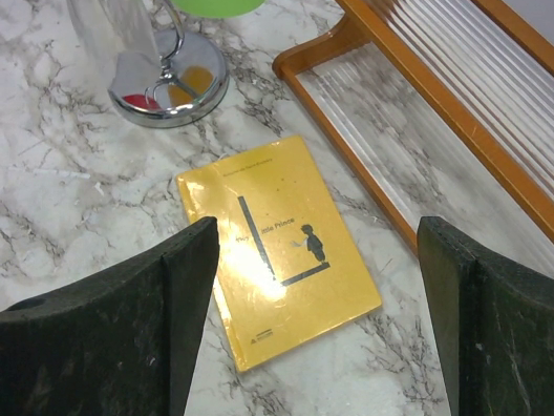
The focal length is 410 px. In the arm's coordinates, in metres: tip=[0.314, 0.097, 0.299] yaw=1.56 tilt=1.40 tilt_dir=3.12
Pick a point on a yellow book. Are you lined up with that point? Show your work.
Yellow book: pixel (292, 281)
Spot straight below the gripper: (302, 336)
Error right in the image ≈ -0.012 m
Error up in the image ≈ 0.052 m
Image right, in the arm's axes = (cos(yaw), sin(yaw)) = (cos(1.56), sin(1.56)) = (0.011, 1.000)
Image up, in the arm's axes = (-sin(yaw), cos(yaw)) = (-1.000, 0.011)
Move = error right × image right + error up × image up = -0.012 × (0.011, 1.000) + 0.052 × (-1.000, 0.011) = (-0.052, -0.011) m
Goal = tip + move = (0.314, 0.097) + (-0.052, -0.011) = (0.262, 0.086) m
Length of the move = √((-0.052)² + (-0.011)²) = 0.053 m
Lined up (within 0.02 m)? 0.053 ≥ 0.02, so no
